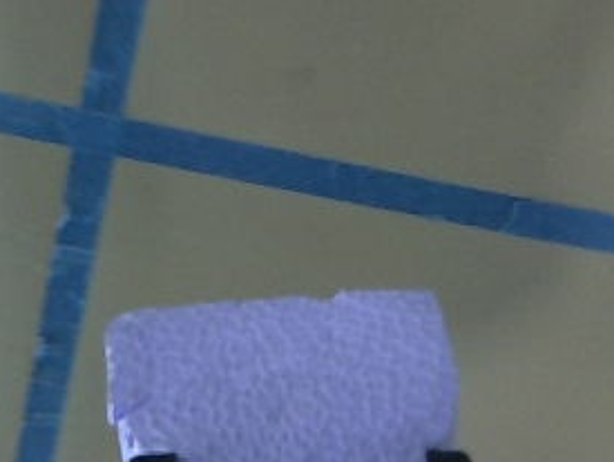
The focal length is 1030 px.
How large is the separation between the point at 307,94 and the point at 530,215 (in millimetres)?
63

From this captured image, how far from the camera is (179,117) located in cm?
23.0

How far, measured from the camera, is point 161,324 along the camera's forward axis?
17.7 cm

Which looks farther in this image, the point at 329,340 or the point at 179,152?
the point at 179,152

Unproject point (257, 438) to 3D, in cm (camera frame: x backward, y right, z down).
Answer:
(-16.2, -0.8, 3.2)

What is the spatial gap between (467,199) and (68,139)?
94 mm

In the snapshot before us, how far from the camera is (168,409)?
0.166m

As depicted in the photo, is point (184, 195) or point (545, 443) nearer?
point (184, 195)

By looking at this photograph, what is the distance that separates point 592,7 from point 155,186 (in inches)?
4.14

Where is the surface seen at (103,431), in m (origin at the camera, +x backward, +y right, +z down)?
(-0.272, -0.053, 0.052)

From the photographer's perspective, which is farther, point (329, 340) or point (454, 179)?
point (454, 179)

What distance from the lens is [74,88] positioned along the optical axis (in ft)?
0.736

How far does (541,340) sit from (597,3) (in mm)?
88

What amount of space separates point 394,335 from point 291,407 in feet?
0.078

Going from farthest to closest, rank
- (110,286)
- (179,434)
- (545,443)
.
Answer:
(545,443) → (110,286) → (179,434)

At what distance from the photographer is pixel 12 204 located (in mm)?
237

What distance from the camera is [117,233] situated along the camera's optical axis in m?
0.244

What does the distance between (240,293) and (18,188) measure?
59mm

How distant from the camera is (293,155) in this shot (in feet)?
0.780

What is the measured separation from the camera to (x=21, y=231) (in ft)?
0.790

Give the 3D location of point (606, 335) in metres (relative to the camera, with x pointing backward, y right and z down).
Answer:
(-0.271, 0.075, 0.026)

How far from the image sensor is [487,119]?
9.36 inches

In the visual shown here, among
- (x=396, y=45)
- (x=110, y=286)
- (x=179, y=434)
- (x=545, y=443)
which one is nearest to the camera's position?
(x=179, y=434)
